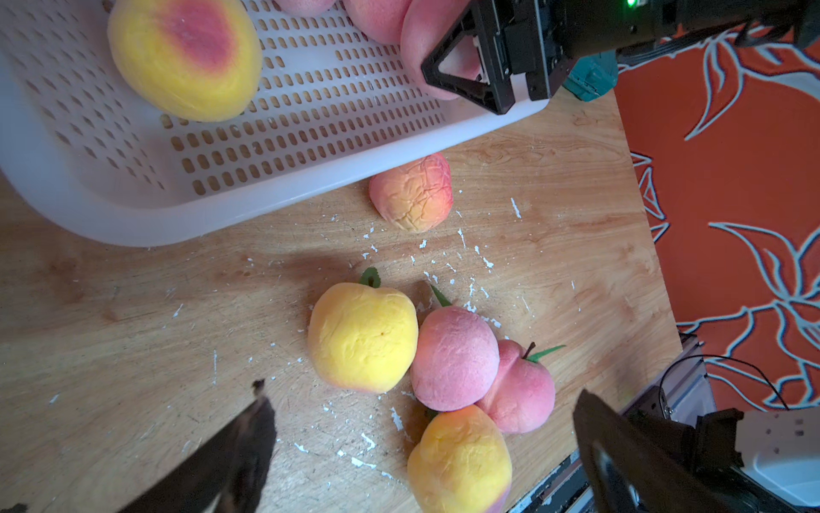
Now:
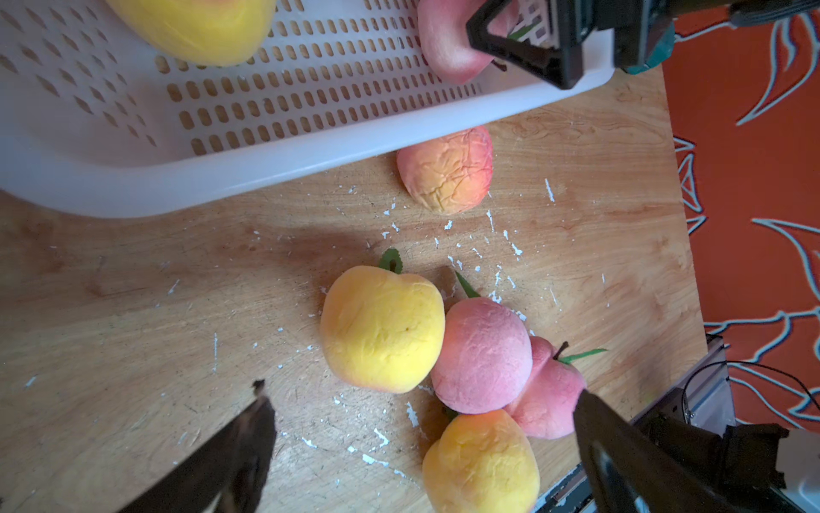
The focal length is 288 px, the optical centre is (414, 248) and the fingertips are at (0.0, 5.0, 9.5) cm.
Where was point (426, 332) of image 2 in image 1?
[400, 336]
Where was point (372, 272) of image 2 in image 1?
[351, 287]
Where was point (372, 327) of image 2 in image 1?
[351, 334]
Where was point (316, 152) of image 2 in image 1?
[299, 185]
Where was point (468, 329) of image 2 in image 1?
[439, 334]
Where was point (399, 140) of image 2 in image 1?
[368, 170]
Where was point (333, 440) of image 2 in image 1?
[323, 445]
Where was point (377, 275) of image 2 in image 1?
[355, 289]
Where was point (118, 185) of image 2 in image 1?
[139, 220]
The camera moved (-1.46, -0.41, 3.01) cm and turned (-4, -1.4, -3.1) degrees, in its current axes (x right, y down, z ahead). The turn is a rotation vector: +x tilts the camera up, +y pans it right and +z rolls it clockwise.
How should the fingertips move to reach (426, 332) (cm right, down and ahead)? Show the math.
In image 1: (400, 336)
Lens distortion: small
With the camera's turn undone = (400, 336) rotated by (4, 1.4, 3.1) degrees = (403, 314)
Shift in x = 403 - 426 = -23 px
Pixels from centre = 403 - 414 = -11 px
Depth = (focal length * move right - pixels from centre * move ahead) / shift = (288 * (-1.46) - (-11) * 3.01) / (-23) = (-420.48 - (-33.11)) / (-23) = -387.37 / (-23) = 16.8 cm
Right of the camera: about 0.8 cm
Down from the camera: about 4.6 cm
Offset = (right, down, depth) - fingertips = (0.8, 4.6, 16.8) - (0.0, 5.0, 9.5) = (0.8, -0.4, 7.3) cm
Between the fingers? no
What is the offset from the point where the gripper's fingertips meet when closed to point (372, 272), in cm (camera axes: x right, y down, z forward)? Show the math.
In image 1: (351, 287)
Lens distortion: small
With the camera's turn undone = (351, 287) rotated by (4, 1.4, 3.1) degrees = (357, 263)
Shift in x = 357 - 372 = -15 px
Pixels from centre = 357 - 414 = -57 px
Depth = (focal length * move right - pixels from centre * move ahead) / shift = (288 * (-1.46) - (-57) * 3.01) / (-15) = (-420.48 - (-171.57)) / (-15) = -248.91 / (-15) = 16.6 cm
Right of the camera = (x - centre x) * depth / focal length = (372 - 414) * 16.6 / 288 = -2.4 cm
Down from the camera = (y - centre y) * depth / focal length = (272 - 248) * 16.6 / 288 = 1.4 cm
Offset = (right, down, depth) - fingertips = (-2.4, 1.4, 16.6) - (0.0, 5.0, 9.5) = (-2.4, -3.6, 7.1) cm
Between the fingers? no
